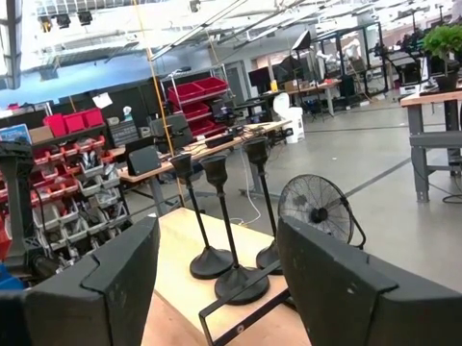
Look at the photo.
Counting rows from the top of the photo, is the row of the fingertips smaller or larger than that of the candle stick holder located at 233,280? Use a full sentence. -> The row number is smaller for the fingertips.
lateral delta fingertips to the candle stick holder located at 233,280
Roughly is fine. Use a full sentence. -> The left-right offset of the candle stick holder located at 233,280 with respect to the end effector is 5 cm right.
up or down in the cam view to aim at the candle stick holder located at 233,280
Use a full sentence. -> In image space, the end effector points at the candle stick holder located at 233,280 after moving down.
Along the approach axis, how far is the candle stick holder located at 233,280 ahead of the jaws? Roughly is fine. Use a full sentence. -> Counting only the direction the gripper points, the candle stick holder located at 233,280 is ahead of the jaw tips by 22 cm.
